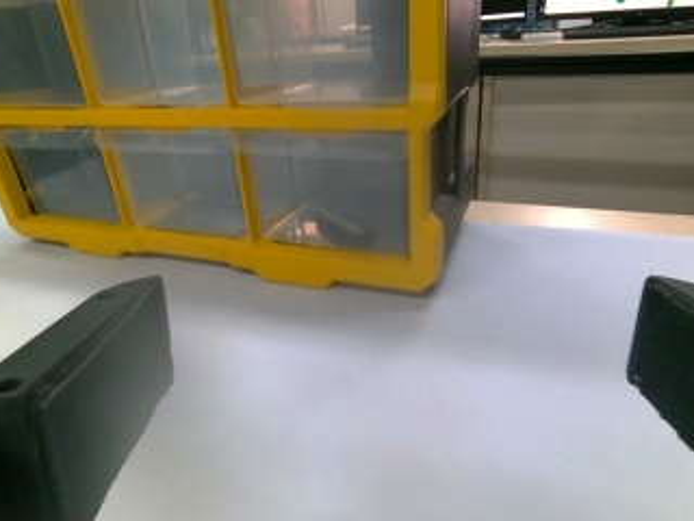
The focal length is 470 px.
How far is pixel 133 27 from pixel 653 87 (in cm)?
132.9

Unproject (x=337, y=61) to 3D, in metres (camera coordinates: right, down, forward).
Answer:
(-0.005, -0.112, 0.265)

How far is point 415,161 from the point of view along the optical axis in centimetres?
26.2

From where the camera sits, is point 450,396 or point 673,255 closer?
point 450,396

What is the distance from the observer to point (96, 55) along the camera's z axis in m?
0.33

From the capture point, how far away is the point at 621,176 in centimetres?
132.8

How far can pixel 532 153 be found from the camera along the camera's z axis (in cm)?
138.8

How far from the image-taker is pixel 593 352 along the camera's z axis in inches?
9.54

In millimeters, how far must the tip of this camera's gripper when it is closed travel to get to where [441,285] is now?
209

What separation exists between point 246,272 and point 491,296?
0.576ft

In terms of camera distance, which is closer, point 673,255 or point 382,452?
point 382,452

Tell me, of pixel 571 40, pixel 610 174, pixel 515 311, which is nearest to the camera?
pixel 515 311

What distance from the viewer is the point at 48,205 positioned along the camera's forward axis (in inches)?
16.51

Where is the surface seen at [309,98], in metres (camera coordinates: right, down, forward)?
(-0.022, -0.096, 0.281)

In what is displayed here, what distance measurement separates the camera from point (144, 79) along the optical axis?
0.32 m

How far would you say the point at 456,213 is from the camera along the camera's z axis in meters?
0.34

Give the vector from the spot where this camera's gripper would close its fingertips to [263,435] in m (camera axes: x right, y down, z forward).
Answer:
(-0.048, 0.073, 0.102)

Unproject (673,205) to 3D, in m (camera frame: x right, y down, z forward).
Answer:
(0.926, -0.157, 1.311)

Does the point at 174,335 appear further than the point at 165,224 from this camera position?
No

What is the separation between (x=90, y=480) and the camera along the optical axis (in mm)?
67

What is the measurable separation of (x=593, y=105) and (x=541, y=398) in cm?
129.8

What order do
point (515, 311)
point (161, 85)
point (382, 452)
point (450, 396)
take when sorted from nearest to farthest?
point (382, 452) → point (450, 396) → point (515, 311) → point (161, 85)

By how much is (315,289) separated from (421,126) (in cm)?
13.1

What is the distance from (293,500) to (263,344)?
104 mm

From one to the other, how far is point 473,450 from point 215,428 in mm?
117

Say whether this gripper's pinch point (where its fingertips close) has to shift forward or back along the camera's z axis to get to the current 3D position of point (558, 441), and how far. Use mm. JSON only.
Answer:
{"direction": "forward", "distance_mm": 84}

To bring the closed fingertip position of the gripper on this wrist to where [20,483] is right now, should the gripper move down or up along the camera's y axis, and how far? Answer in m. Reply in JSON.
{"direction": "down", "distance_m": 0.021}
